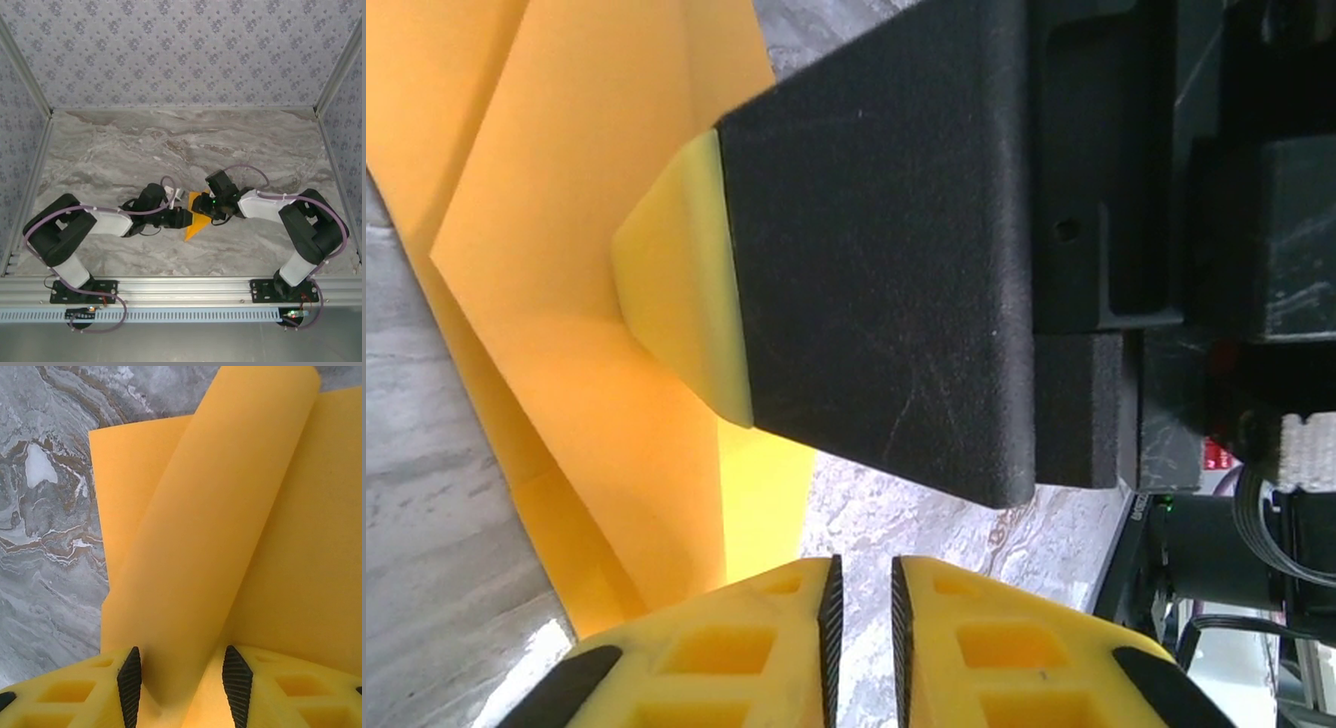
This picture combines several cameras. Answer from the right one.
camera proximity point 862,282 vs point 495,215	point 862,282
Euclidean distance point 457,499 to the creased paper at 548,334 (inches)	1.2
depth of the creased paper at 548,334 (inches)	4.1
point 457,499 camera depth (inches)	3.6
3D dist point 494,205 to point 428,633 (inches)	2.6
